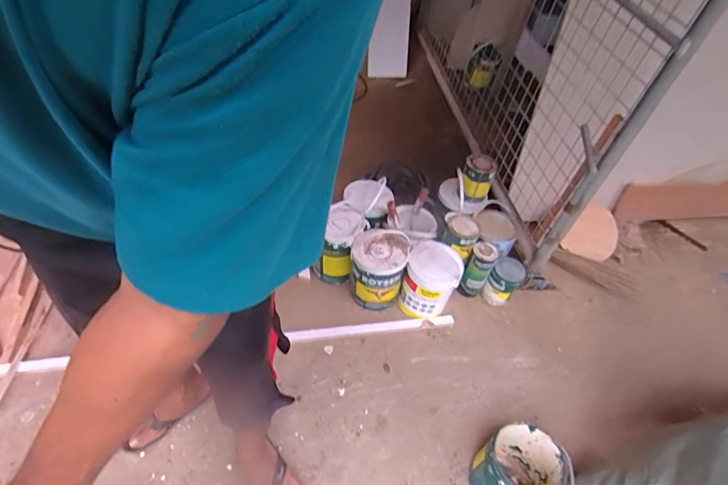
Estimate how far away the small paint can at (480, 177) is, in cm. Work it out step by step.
Opposite edges: (478, 153), (478, 201)
True size ~ 16.5 cm
Size in pixels = 201 - 153 = 48 px
Focal length ~ 420 px
Distance = focal length * true size / size in pixels = 420 * 16.5 / 48 = 144.4 cm
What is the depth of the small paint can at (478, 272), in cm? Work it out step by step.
Opposite edges: (489, 242), (465, 296)
True size ~ 20.0 cm
Size in pixels = sqrt((489 - 465)**2 + (296 - 242)**2) = 59 px
Distance = focal length * true size / size in pixels = 420 * 20.0 / 59 = 142.4 cm
